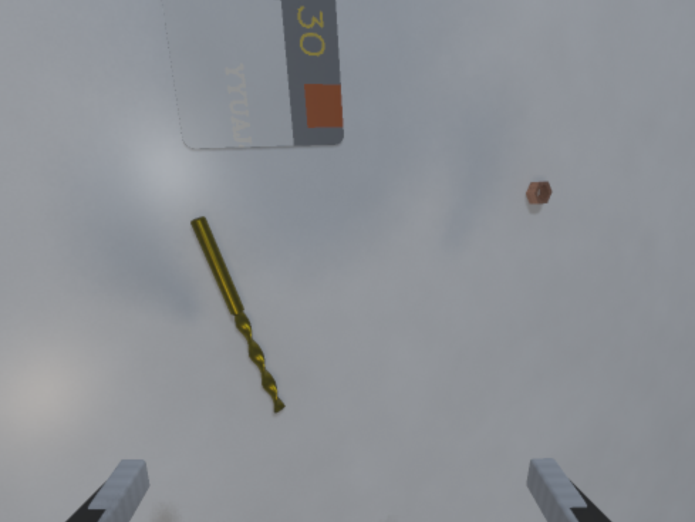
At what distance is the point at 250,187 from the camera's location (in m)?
0.140

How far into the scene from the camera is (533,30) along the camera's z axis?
18.0 centimetres

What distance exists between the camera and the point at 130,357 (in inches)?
5.14

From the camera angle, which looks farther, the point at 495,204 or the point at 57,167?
the point at 495,204

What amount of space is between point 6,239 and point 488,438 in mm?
211

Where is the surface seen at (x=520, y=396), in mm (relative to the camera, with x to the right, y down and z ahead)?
(89, 70, 210)

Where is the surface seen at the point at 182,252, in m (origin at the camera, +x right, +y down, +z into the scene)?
(-0.053, -0.002, 0.133)

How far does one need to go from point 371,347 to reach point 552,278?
102 mm

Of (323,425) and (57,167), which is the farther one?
(323,425)

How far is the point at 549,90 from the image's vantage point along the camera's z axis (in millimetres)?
188

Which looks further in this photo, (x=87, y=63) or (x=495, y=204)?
(x=495, y=204)

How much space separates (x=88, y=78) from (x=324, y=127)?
70 millimetres

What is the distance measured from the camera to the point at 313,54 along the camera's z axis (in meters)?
0.142

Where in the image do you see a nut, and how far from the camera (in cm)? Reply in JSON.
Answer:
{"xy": [539, 192], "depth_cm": 19.4}

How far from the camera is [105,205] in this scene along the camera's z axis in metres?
0.123

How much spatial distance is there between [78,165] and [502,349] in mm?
185

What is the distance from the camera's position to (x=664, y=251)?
0.793ft

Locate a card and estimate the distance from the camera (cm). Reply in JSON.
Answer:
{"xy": [253, 44], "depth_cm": 13.4}

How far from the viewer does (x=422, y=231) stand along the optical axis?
17.1 centimetres
